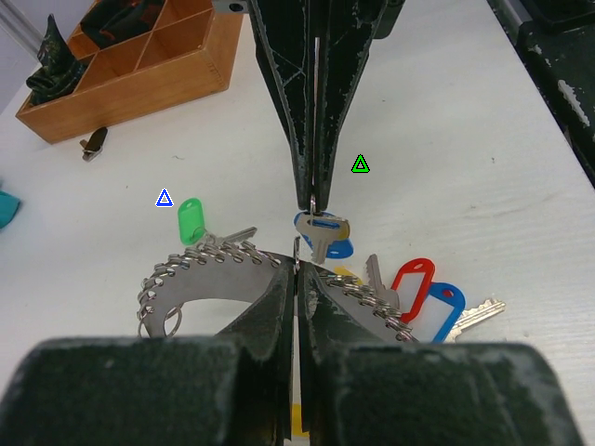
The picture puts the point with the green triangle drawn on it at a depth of 273 millimetres.
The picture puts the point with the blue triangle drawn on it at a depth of 326 millimetres.
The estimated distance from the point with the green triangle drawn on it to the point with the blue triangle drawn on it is 178 millimetres.
